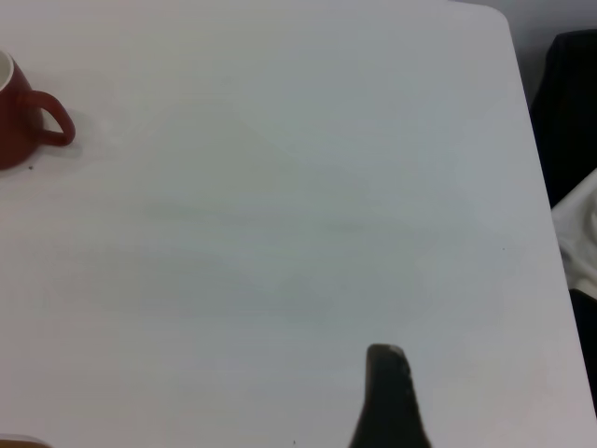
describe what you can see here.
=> a mostly bare, pale table fills the view, with part of a reddish-brown mug at the upper left. a blurry dark gripper finger pokes in from the bottom. past the table's right edge there's something black and something whitish.
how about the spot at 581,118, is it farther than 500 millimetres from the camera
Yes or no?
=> Yes
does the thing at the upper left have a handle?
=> yes, it has a small handle on its right side.
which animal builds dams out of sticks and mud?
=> beavers build dams out of sticks and mud.
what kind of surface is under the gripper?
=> a plain whitish tabletop
